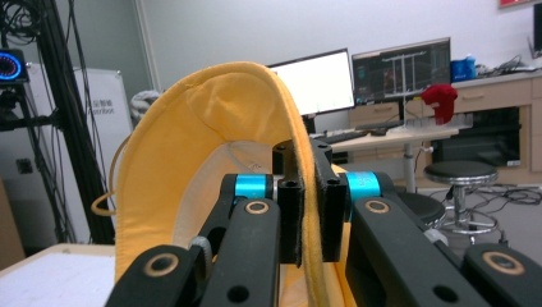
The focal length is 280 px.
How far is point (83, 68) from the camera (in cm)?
123.1
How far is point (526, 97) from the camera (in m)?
2.066
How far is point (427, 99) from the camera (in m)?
1.420
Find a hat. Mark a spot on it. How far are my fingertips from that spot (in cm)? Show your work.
Where the fingertips would meet: at (293, 169), depth ≈ 11.2 cm
Hat: at (439, 96), depth ≈ 136.3 cm
Ahead = object depth − fingertip depth = 136.3 − 11.2 = 125.1 cm
Right of the fingertips ≈ 82.0 cm
Down from the fingertips ≈ -28.5 cm
Distance = √(ahead² + right² + down²) = √(125.1² + 82.0² + (-28.5)²) = 152.3 cm
